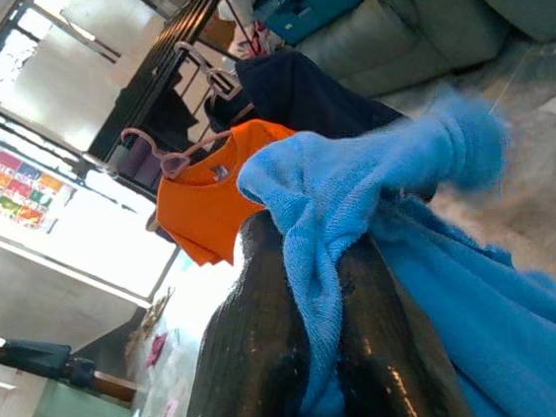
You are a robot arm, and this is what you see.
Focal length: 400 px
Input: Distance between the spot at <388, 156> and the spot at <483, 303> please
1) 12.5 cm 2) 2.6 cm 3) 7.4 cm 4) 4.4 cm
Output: 4
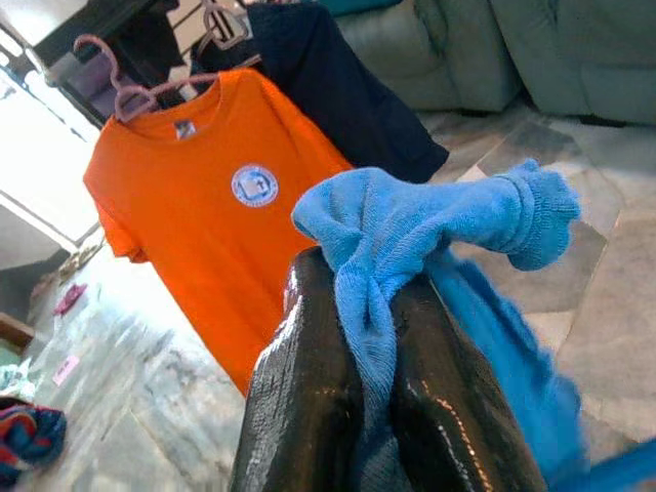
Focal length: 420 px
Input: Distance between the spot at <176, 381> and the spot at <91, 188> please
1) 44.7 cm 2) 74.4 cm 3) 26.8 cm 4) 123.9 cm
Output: 2
